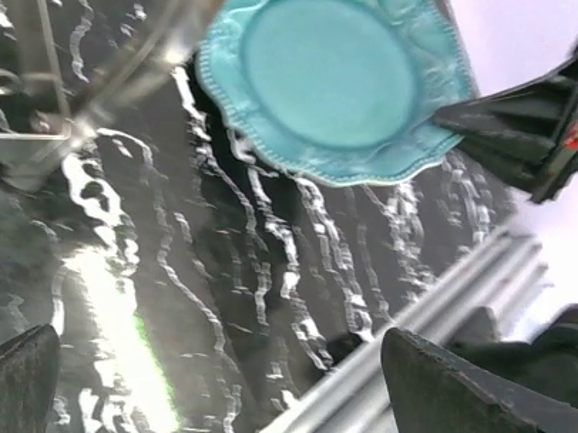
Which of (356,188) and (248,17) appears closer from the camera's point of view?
(248,17)

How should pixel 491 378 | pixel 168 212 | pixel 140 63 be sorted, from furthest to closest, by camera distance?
1. pixel 168 212
2. pixel 140 63
3. pixel 491 378

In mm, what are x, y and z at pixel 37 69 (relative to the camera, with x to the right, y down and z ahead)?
(-136, -80, 295)

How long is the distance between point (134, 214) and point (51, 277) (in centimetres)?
6.4

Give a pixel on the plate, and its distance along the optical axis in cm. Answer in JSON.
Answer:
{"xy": [336, 60], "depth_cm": 43.1}

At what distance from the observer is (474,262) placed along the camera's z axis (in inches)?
24.70

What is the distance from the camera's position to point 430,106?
42.7 cm

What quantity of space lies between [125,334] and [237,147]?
0.159 metres

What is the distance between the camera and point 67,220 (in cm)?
28.7

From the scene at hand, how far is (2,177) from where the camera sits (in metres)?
0.265

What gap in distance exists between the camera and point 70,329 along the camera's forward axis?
273 millimetres

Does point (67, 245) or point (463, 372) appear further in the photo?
point (67, 245)

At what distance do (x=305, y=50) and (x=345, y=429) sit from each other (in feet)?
0.934

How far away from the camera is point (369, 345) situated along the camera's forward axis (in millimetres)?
457

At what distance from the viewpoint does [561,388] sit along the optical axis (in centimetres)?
43.6

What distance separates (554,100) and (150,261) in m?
0.297

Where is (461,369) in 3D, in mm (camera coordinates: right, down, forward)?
(34, 30, 111)

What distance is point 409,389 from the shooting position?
0.424ft
